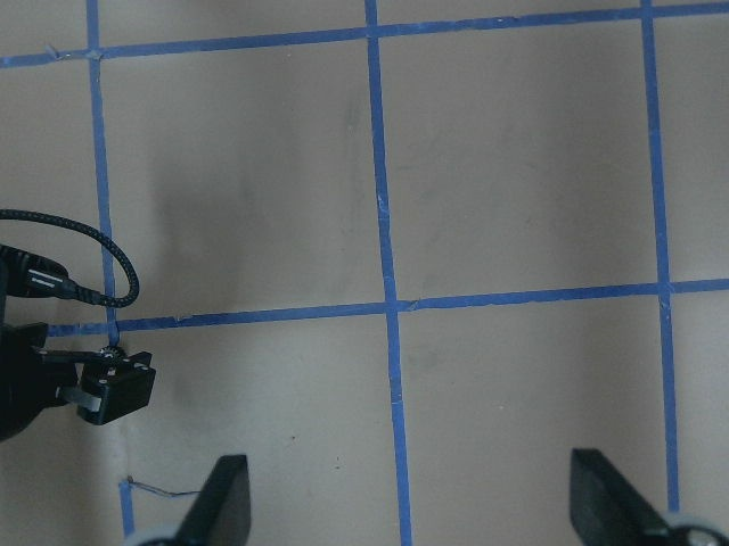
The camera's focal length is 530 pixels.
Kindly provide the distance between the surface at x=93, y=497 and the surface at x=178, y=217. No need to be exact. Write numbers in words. Twenty-six centimetres.
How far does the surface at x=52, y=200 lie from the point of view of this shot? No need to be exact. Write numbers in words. Forty-six centimetres.
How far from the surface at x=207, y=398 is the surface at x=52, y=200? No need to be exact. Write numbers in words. Twenty-two centimetres.
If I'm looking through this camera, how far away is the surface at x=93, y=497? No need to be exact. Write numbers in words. Forty-seven centimetres.
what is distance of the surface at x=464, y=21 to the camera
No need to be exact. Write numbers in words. Forty-six centimetres.
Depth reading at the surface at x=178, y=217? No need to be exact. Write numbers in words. Forty-six centimetres.
